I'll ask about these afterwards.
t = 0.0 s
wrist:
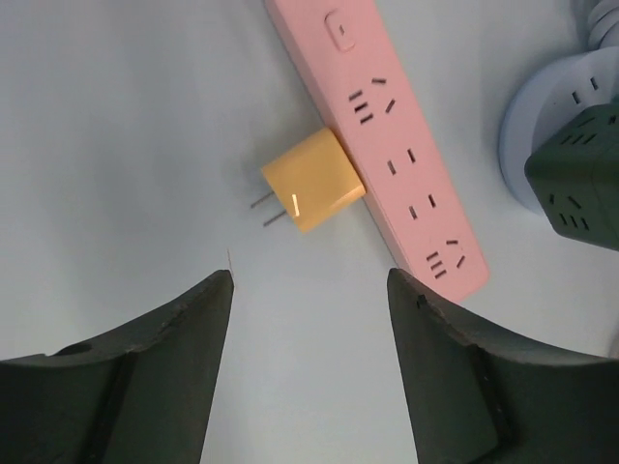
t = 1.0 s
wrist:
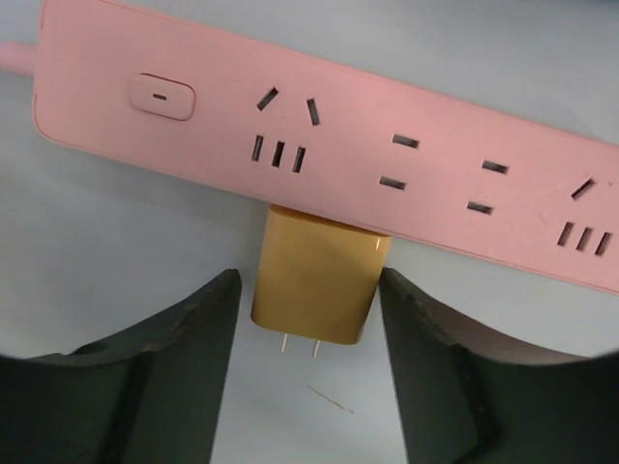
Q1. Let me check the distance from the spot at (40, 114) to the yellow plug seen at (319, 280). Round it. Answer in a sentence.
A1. Taking depth into account, the spot at (40, 114) and the yellow plug seen at (319, 280) are 10cm apart.

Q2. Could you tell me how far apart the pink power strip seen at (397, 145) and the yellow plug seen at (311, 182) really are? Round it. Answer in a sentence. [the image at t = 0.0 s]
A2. The vector from the pink power strip seen at (397, 145) to the yellow plug seen at (311, 182) has a length of 5cm.

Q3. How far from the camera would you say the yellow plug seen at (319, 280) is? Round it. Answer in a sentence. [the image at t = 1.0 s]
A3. The photo places the yellow plug seen at (319, 280) at a depth of 13cm.

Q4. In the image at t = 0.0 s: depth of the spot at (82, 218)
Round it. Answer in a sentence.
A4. The camera sees the spot at (82, 218) at a depth of 21cm.

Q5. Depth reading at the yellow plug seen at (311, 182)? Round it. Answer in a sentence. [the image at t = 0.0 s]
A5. Seen from the camera, the yellow plug seen at (311, 182) lies at a depth of 20cm.

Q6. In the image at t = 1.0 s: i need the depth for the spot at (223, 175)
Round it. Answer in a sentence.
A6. Judging by eye, the spot at (223, 175) is 12cm from the camera.

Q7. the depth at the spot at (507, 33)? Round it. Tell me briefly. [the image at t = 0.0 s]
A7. The spot at (507, 33) sits 22cm from the camera.

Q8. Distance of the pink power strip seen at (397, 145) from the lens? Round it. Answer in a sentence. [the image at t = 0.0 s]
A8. The depth at the pink power strip seen at (397, 145) is 20cm.

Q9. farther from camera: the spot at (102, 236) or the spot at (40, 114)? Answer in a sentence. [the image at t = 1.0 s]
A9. Between the spot at (102, 236) and the spot at (40, 114), the greater distance from the camera belongs to the spot at (102, 236).

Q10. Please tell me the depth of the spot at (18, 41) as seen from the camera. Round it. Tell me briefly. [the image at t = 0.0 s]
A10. The spot at (18, 41) is at a depth of 18cm.

